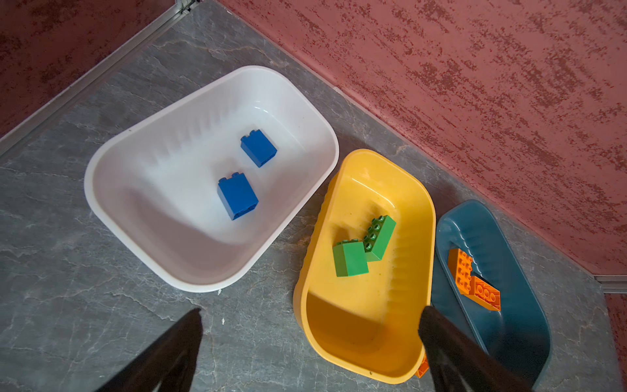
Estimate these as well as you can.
> To line the gripper up with the yellow-orange tub seen at (339,322) along the image's horizontal axis, should it move left or right?
Right.
> Picture-wise, does getting the yellow-orange tub seen at (339,322) to the white plastic tub seen at (152,203) require moving it down or up?
Up.
> If the robot picked up the white plastic tub seen at (152,203), would it need to carry it left or right to reach the yellow-orange tub seen at (339,322)?
Right.
